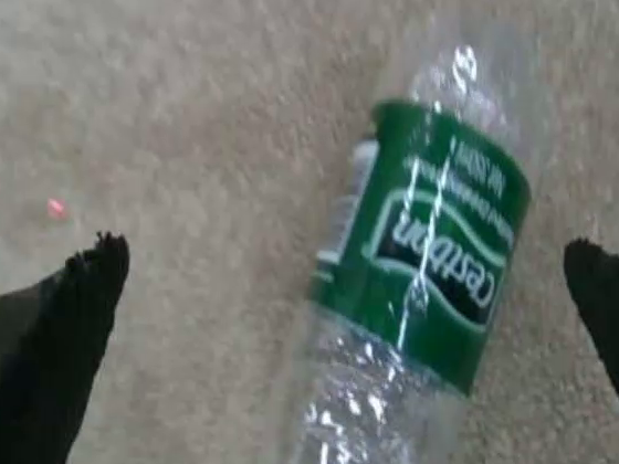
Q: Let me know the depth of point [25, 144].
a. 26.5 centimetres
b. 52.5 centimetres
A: a
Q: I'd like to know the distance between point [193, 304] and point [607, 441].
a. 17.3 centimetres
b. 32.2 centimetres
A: a
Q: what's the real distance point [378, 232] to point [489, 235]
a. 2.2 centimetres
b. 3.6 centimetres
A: b
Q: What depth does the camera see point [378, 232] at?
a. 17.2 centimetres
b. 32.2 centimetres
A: a
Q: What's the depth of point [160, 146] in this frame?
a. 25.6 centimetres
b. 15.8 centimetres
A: a
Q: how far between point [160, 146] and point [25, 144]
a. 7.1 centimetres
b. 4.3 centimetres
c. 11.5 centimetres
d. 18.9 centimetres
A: a
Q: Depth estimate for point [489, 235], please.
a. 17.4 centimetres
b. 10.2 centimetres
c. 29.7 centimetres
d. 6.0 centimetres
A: a
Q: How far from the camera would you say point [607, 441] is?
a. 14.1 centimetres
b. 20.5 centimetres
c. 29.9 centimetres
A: b
